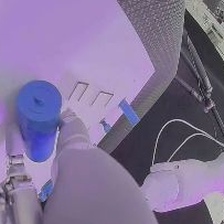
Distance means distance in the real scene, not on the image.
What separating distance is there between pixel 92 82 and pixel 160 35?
0.522 feet

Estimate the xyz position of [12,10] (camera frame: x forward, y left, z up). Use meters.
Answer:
(0.063, 0.045, 0.047)

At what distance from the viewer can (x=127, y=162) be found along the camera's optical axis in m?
0.867

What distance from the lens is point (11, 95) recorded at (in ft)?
0.301

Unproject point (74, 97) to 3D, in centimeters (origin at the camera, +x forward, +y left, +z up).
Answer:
(14.2, 3.5, 1.2)

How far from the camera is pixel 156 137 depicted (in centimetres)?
81.6

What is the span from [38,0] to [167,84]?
65.5cm

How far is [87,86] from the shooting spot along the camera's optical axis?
5.84 inches

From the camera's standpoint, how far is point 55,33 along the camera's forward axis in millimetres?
97

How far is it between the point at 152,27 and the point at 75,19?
151mm

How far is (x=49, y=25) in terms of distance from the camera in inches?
3.50

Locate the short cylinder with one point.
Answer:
(40, 118)

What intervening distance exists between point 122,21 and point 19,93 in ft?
0.382

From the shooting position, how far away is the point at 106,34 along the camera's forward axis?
14.4cm

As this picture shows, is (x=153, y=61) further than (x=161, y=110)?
No

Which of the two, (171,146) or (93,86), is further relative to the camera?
(171,146)

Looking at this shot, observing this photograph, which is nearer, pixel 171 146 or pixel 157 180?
pixel 157 180

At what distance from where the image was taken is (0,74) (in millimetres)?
75
